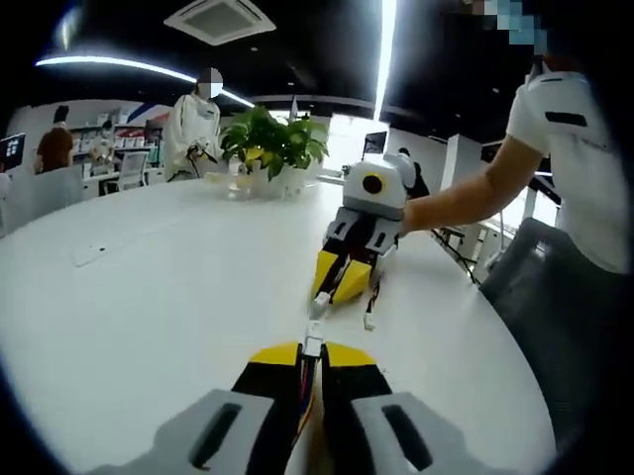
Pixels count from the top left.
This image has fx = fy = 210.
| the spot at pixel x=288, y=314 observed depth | 18 centimetres |
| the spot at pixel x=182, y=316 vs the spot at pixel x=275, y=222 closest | The spot at pixel x=182, y=316 |
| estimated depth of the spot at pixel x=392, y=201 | 22 centimetres |
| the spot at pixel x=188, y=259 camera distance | 23 centimetres |
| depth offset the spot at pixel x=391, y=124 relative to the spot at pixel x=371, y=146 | 194 centimetres |
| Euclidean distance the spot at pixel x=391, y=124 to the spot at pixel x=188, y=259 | 604 centimetres |
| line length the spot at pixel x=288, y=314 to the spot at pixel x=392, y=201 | 16 centimetres |
